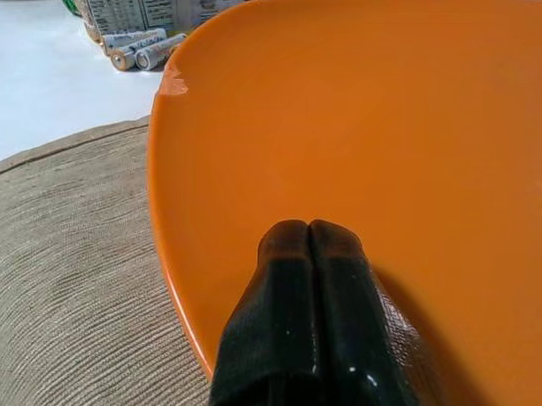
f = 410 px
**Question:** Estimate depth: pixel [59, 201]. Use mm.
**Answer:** 158 millimeters

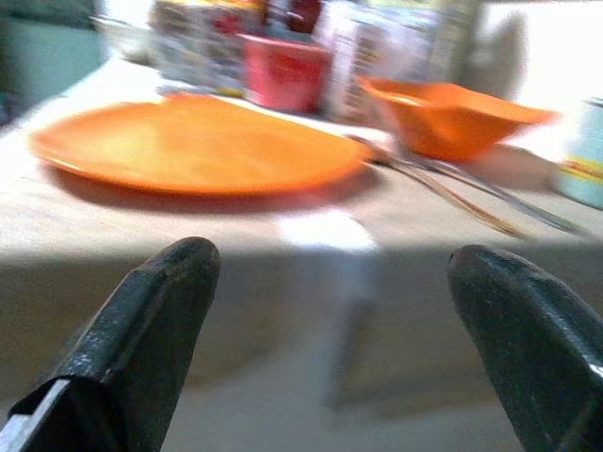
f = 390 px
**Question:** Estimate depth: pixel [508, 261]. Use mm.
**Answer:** 83 millimeters

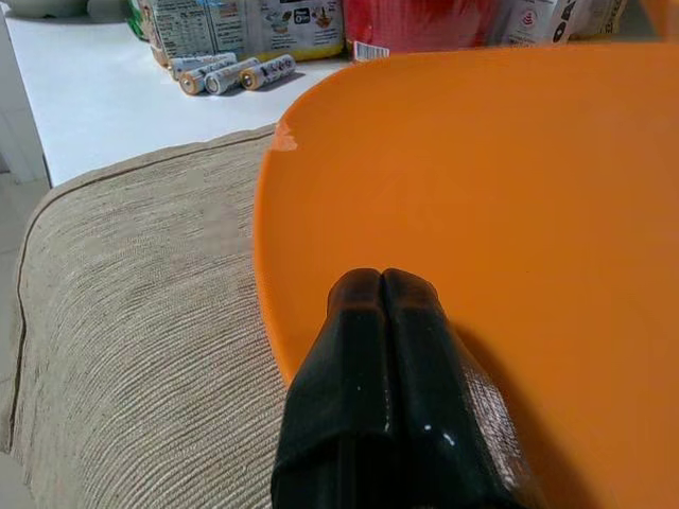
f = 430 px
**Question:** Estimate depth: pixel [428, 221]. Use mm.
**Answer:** 138 millimeters

